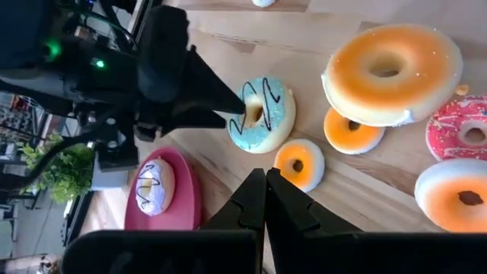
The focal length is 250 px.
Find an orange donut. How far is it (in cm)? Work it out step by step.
Location: (352, 137)
Endpoints: (324, 125), (375, 145)
Size in the image = √((375 - 324)² + (145 - 125)²) = 55 px
True size ≈ 4.3 cm
Distance from the camera = focal length × true size / size in the image = 250 × 4.3 / 55 = 19.5 cm
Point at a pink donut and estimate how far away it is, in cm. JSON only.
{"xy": [460, 117], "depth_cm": 15.3}
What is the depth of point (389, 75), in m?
0.174
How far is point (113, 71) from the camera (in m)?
0.211
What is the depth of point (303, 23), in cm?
27.3
